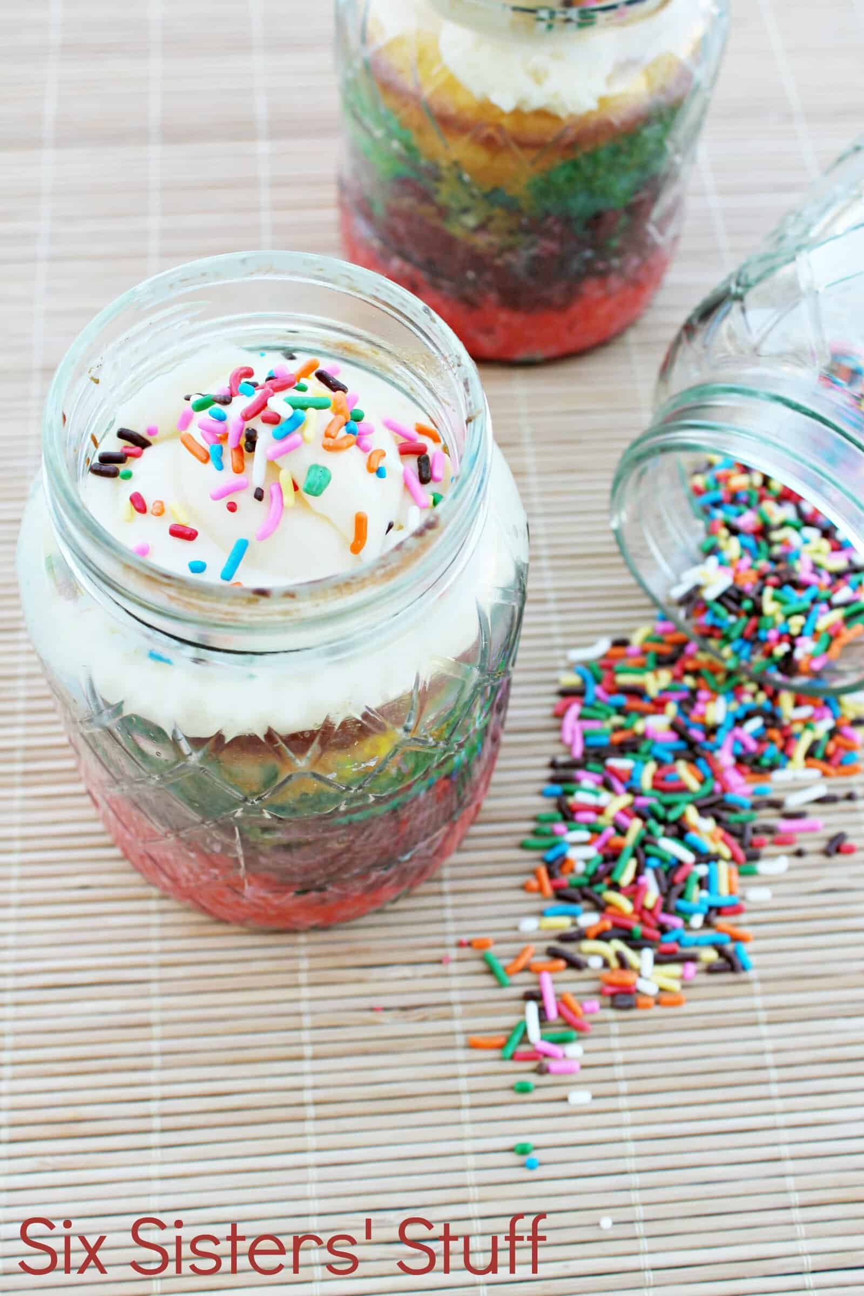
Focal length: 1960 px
How much distance separates the camera from the jar rim at 288,598, in cm?
28.7 cm
Estimate how far the glass jar at 277,673 lies from the glass jar opening at 261,322 in the physical scene. (Unit: cm)
7.5 cm
What's the depth of the glass jar opening at 261,322 in this frame, in cm?
34.5 cm
From where this photo was taken, how far away is the glass jar at 277,673, in cm?
30.2 cm
What's the distance from my viewpoint to the frosting topped with sprinkles at 265,467, in cm?
31.6 cm
